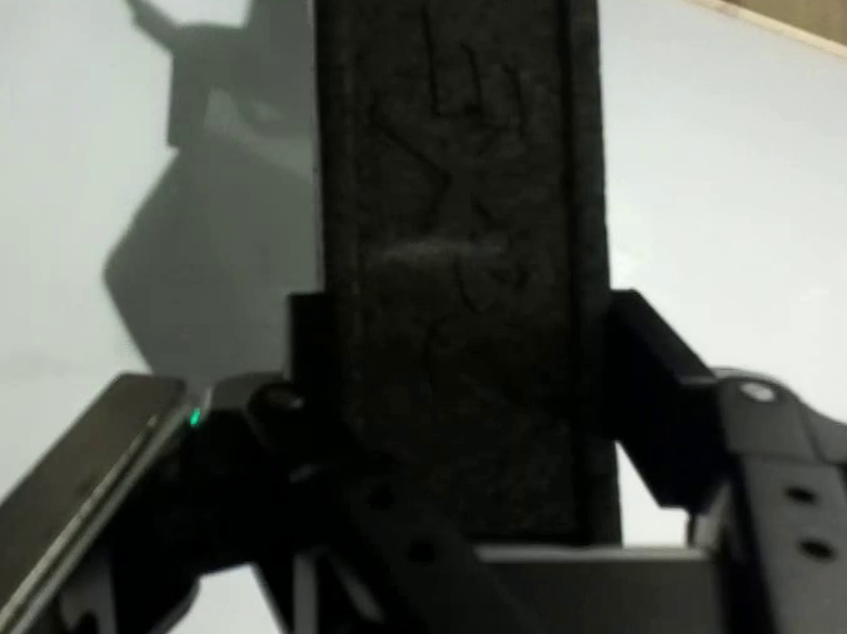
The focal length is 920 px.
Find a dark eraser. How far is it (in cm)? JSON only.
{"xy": [457, 33], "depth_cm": 15.4}
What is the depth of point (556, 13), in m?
0.155
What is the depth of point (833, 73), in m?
0.500
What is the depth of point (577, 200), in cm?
15.3
